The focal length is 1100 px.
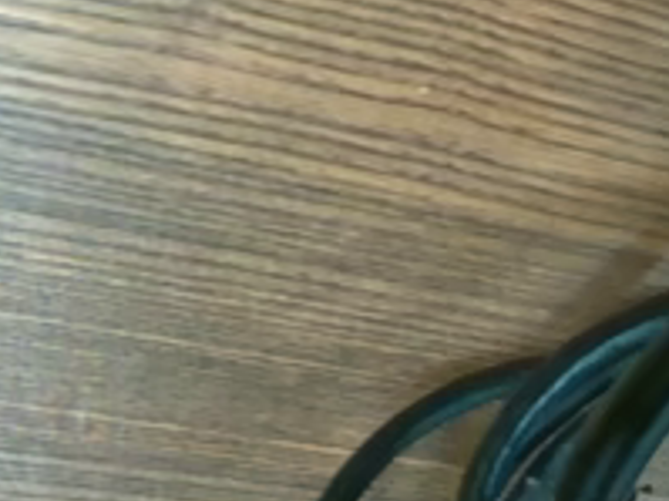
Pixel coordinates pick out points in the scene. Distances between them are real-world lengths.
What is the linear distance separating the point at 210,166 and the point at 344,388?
44mm

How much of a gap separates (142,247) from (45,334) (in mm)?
21

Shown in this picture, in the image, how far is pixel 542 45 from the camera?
0.181 metres

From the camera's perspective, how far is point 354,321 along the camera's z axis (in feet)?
0.626

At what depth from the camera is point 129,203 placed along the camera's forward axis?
0.607 feet

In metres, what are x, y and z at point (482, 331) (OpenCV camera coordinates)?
(0.026, 0.014, 0.192)

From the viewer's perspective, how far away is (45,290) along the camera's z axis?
7.39 inches

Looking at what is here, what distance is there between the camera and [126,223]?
0.186 m

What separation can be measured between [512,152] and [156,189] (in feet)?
0.192

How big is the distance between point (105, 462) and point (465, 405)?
6.1 centimetres

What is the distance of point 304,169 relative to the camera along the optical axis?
18.5 cm

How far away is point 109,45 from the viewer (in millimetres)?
179

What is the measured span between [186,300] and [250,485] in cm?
3.5

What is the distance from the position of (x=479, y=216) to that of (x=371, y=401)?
0.037 meters

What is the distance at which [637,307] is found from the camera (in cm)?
17.9

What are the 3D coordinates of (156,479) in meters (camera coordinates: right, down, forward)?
(-0.029, 0.038, 0.196)

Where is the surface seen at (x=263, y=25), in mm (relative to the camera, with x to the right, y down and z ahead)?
(-11, -36, 179)

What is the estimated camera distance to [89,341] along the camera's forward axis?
0.624 feet
